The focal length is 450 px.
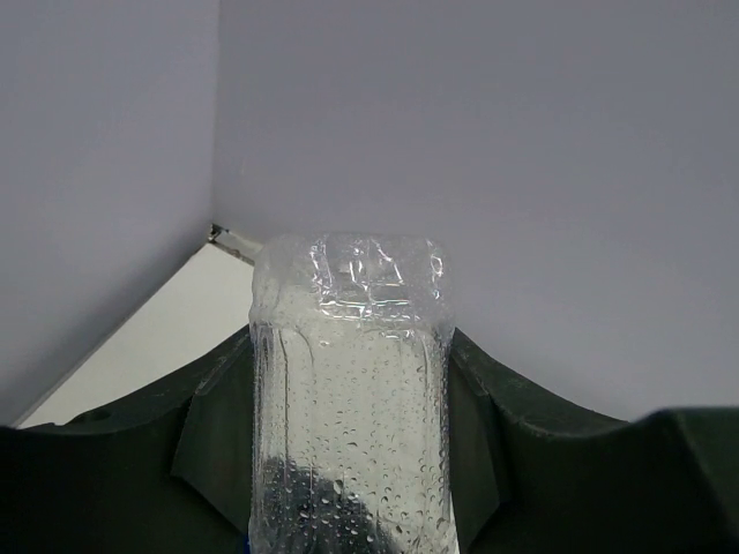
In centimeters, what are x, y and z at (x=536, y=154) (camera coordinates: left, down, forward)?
(-15.4, -12.2, 42.3)

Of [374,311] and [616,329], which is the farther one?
[616,329]

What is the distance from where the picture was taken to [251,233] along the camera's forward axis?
63.1 cm

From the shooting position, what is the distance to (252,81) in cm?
47.6

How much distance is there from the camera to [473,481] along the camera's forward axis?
9.4 cm

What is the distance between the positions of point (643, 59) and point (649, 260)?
19.5 cm

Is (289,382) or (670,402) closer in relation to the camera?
(289,382)

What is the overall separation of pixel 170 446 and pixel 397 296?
0.09 meters

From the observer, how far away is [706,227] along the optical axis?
0.41m

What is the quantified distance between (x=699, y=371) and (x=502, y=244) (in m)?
0.27

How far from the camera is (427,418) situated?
135 millimetres

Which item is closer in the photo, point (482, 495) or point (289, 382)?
point (482, 495)

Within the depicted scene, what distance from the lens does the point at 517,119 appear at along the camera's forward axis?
16.08 inches

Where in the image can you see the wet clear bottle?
(350, 382)

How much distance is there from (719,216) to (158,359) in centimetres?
56.3

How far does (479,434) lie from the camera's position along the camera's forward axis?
0.09m

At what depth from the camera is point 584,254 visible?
472 millimetres

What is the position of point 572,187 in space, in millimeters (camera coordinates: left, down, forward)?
(-191, -92, 431)
